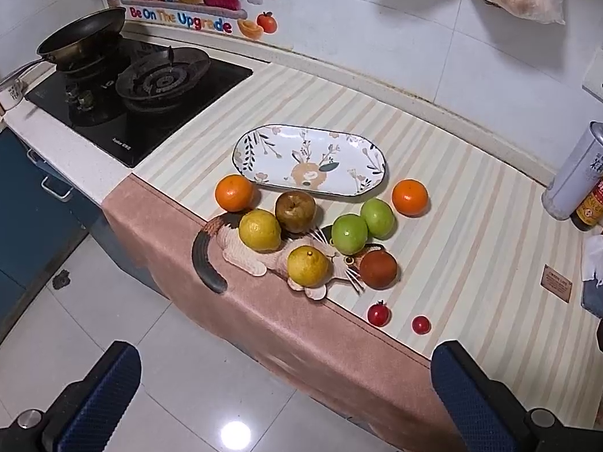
Q: Ignore everything else; how wide is the green apple at (351, 232)?
A: about 5.6 cm
Q: Pick the farther one: the oval floral plate at (328, 162) or the black gas stove at (175, 84).
A: the black gas stove
Q: Depth of the green apple at (351, 232) from the viewer?
A: about 51.9 cm
